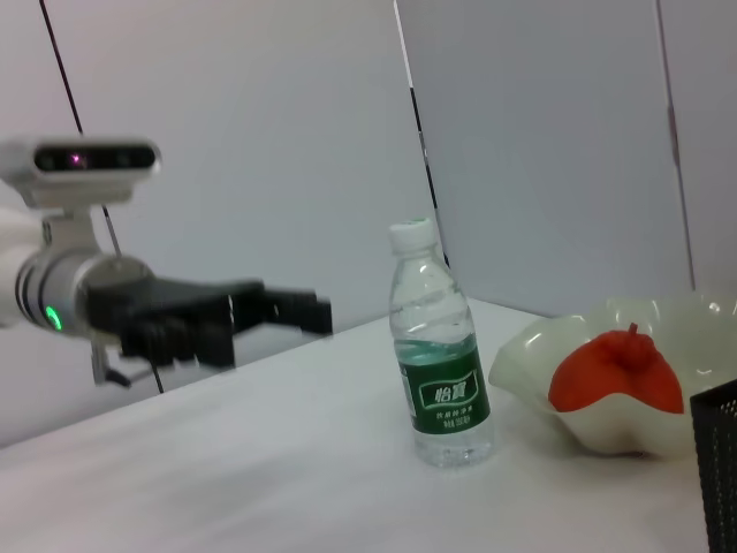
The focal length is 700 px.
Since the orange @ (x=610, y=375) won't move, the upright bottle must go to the right in the image to meet it.
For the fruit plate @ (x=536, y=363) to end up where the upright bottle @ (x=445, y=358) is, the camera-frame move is 8 centimetres to the left, 1 centimetre up and 8 centimetres back.
